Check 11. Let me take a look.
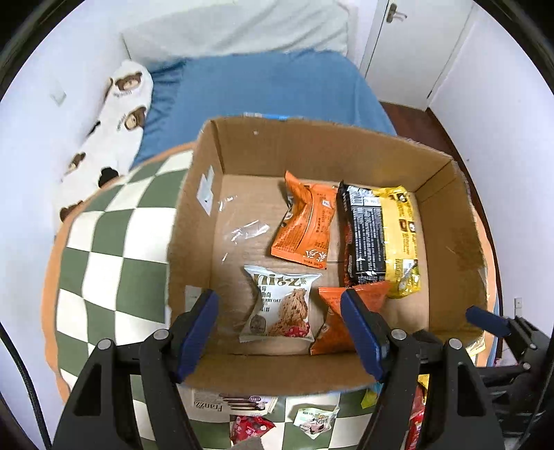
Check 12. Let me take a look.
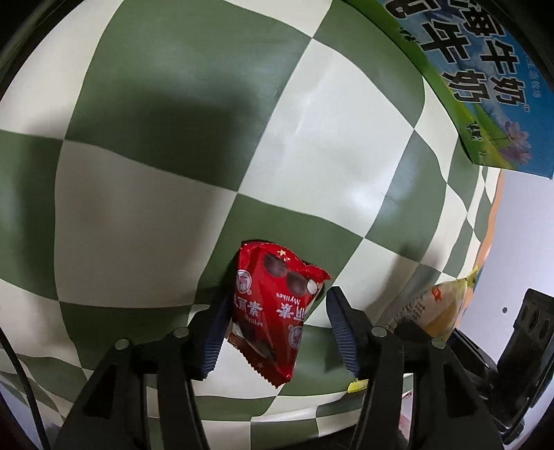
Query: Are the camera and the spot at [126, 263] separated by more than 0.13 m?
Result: No
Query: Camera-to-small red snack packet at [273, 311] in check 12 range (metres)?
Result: 0.095 m
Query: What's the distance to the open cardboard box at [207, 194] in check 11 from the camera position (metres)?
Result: 0.228 m
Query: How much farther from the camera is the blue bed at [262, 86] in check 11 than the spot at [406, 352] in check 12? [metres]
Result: 0.807 m
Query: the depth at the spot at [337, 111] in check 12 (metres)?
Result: 0.100 m
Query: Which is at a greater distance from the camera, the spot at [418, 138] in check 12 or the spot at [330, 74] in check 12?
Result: The spot at [418, 138] in check 12
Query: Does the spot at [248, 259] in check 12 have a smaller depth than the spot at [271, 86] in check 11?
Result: Yes
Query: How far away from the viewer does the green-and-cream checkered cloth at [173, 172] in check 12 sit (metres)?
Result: 0.083 m
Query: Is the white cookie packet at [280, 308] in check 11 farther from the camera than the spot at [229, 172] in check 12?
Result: Yes
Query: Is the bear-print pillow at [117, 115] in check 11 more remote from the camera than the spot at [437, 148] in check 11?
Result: No
